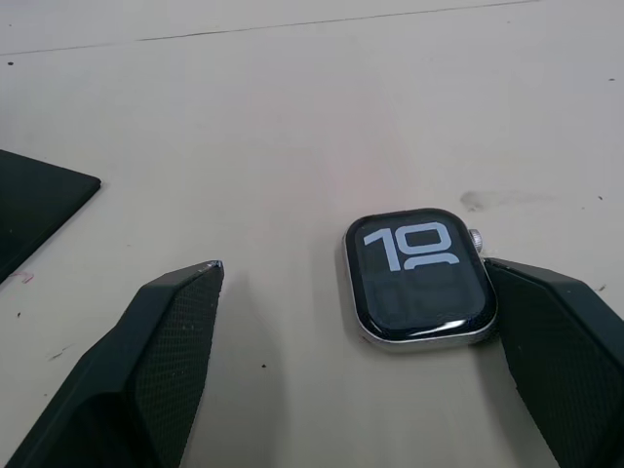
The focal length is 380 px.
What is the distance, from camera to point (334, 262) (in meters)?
0.123

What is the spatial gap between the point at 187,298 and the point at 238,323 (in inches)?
1.43

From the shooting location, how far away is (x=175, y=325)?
0.232 feet

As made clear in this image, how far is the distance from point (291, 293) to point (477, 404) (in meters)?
0.057

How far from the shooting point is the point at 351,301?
11.4 centimetres

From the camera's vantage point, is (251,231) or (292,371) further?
(251,231)

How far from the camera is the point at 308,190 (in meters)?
0.144

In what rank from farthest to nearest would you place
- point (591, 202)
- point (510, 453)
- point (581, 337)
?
point (591, 202)
point (510, 453)
point (581, 337)

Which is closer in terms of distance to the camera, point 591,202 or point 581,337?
point 581,337

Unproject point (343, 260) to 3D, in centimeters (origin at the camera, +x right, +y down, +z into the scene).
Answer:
(1.0, 0.9, 12.3)

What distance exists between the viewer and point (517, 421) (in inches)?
3.50

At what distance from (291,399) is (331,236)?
53 mm

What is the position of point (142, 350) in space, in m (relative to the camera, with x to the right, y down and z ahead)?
(-0.026, 0.019, 0.060)

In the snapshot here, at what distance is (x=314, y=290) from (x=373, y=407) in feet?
0.121

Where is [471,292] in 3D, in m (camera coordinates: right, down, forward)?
(0.040, 0.015, 0.097)

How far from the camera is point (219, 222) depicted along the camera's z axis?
138mm

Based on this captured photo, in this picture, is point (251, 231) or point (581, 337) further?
point (251, 231)

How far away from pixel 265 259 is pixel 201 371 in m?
0.046

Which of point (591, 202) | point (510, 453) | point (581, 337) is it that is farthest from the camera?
point (591, 202)

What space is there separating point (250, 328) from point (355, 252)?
1.44 inches

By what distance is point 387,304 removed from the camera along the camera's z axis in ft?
0.320

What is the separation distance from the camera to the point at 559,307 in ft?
0.223

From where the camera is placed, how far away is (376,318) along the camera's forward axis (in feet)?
0.313
